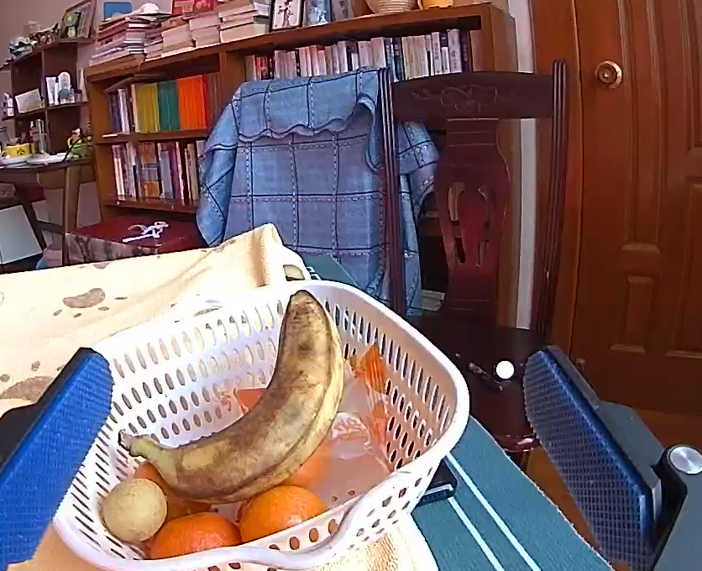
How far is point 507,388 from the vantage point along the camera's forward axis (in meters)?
0.83

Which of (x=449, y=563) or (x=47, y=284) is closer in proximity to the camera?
(x=449, y=563)

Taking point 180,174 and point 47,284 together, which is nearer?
point 47,284

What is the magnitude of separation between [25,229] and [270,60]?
7.378ft

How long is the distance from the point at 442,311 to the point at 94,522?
1.04 metres

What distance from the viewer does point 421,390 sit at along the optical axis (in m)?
0.22

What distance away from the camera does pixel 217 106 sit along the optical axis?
161.4 centimetres

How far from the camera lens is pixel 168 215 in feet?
5.86

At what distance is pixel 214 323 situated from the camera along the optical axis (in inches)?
11.27

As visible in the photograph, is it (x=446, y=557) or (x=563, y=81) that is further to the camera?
(x=563, y=81)

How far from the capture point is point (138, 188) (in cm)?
191.2

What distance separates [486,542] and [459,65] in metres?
1.16

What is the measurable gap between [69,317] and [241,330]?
0.786 ft

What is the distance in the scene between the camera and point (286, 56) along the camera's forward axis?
139.9 cm

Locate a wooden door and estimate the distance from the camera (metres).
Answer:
[673, 37], 1.007 metres

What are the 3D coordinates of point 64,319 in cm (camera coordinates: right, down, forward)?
(-26.2, 3.9, 42.6)

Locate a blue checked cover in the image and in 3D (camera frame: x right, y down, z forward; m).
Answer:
(311, 171), at (-0.093, -0.271, 1.213)

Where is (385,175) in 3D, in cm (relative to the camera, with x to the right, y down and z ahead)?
(7.7, -24.0, 111.4)

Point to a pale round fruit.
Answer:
(135, 509)

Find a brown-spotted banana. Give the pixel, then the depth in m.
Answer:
[274,419], 0.199 m

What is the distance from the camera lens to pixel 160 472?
0.669 feet

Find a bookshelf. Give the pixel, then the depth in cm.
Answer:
(233,67), 143.9 cm

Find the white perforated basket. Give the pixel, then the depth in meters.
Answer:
[429, 373], 0.218 meters
